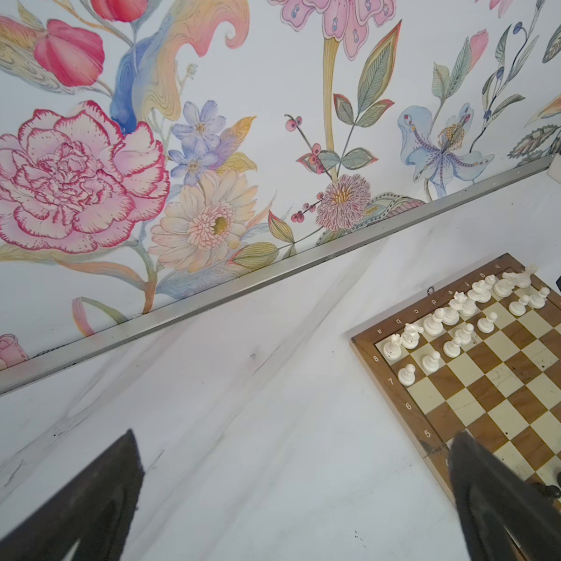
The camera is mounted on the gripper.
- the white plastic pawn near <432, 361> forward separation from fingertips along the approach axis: 17.9 centimetres
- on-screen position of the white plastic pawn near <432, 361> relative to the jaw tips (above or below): above
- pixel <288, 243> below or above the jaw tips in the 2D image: above
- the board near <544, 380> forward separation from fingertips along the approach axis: 16.5 centimetres
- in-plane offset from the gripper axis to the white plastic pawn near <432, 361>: 13.8 centimetres to the right, 12.4 centimetres down
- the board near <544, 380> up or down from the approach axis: down
